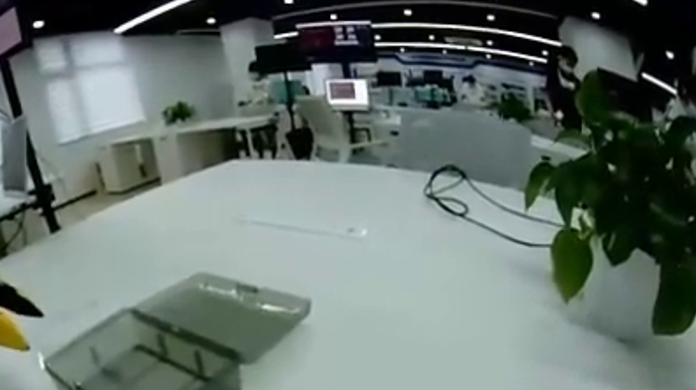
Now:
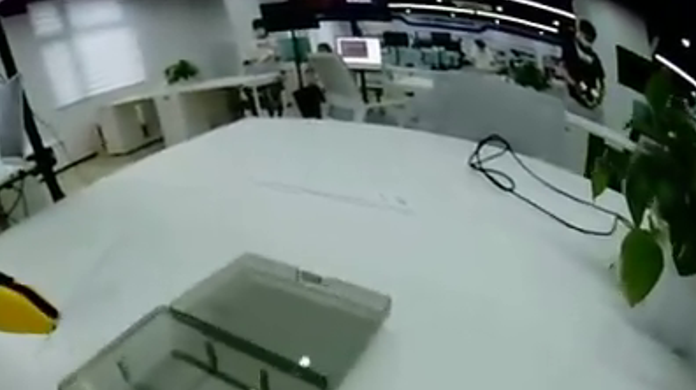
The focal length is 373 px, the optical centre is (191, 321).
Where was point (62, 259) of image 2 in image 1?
[54, 279]
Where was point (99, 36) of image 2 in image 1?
[101, 74]
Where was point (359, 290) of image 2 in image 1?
[285, 296]
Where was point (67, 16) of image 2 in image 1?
[71, 54]
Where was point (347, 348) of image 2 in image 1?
[267, 337]
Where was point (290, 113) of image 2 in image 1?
[284, 154]
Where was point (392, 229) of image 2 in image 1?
[335, 252]
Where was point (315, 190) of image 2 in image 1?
[275, 223]
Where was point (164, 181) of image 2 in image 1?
[148, 217]
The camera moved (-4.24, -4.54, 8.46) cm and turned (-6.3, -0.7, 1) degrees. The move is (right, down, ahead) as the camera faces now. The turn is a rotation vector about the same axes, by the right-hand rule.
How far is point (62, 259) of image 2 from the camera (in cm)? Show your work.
Match in image 1: (54, 279)
Lens distortion: too large to triangulate
Depth ~ 55.8 cm
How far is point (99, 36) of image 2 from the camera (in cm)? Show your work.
Match in image 1: (101, 74)
Lens distortion: too large to triangulate
Depth ~ 400.3 cm
